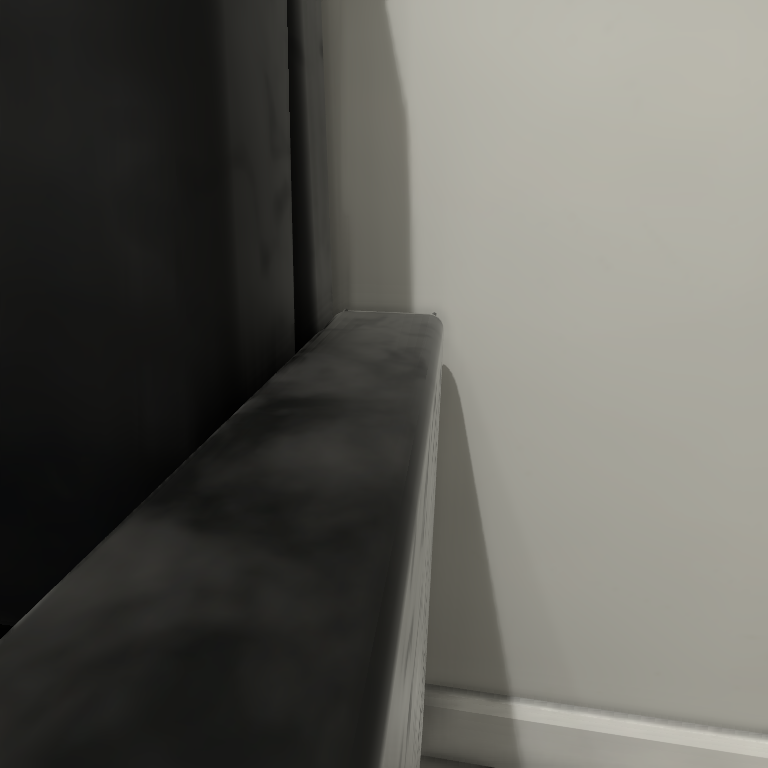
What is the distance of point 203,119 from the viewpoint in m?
0.16

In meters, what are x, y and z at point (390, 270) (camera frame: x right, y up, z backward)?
(0.005, 0.083, -0.348)

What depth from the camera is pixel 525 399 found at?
0.37 m

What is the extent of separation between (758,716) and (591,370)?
0.40 m

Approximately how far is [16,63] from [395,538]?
17.6cm

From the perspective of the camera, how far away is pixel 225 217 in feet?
0.58

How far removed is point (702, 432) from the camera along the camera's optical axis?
0.36m

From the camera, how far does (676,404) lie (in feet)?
1.16

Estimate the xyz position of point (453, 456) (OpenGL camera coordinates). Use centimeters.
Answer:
(5.8, -6.1, -39.9)

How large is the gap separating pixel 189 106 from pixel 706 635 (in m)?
0.55

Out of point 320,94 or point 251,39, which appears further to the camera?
point 320,94

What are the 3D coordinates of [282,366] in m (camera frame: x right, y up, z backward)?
(-0.052, 0.009, -0.243)

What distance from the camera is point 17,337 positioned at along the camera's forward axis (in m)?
0.16

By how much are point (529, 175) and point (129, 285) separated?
25.7 centimetres

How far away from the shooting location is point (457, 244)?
334 mm

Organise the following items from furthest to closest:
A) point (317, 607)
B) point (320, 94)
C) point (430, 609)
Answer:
1. point (430, 609)
2. point (320, 94)
3. point (317, 607)

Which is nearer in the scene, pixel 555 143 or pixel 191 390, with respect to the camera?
pixel 191 390

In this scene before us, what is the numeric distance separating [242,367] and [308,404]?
38 mm

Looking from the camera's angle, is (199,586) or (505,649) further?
(505,649)

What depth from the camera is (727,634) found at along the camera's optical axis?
0.43m

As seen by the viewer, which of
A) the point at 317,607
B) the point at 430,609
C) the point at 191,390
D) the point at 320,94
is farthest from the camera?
the point at 430,609

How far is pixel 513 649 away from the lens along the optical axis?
1.549ft

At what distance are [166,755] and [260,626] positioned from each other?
0.02 meters
